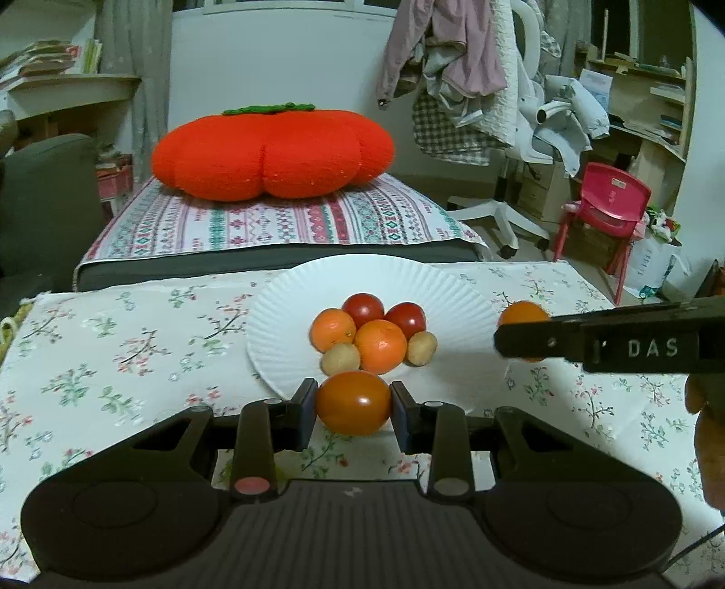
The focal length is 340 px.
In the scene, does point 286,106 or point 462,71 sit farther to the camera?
point 462,71

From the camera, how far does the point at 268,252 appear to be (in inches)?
14.88

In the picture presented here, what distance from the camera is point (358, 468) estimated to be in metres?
0.202

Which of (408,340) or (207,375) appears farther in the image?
(408,340)

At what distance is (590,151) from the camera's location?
3.898 feet

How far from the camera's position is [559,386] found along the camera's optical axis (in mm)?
279

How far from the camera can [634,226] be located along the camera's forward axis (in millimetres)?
949

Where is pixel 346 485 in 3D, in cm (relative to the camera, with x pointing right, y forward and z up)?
(-0.1, 6.1, -3.5)

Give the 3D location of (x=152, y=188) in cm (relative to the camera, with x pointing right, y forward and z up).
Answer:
(-34.8, 48.7, 21.3)

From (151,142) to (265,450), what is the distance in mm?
1812

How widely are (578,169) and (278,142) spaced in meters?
1.261

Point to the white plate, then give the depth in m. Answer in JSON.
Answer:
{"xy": [290, 313], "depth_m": 0.291}

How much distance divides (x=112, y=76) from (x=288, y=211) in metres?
1.321

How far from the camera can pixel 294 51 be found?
135.7 centimetres

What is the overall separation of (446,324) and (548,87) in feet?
4.034

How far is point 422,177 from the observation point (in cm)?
188.8

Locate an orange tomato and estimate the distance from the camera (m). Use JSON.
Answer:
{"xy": [352, 402], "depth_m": 0.137}

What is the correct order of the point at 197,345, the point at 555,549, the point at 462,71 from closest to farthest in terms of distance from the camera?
the point at 555,549
the point at 197,345
the point at 462,71

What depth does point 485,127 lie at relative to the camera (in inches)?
36.54
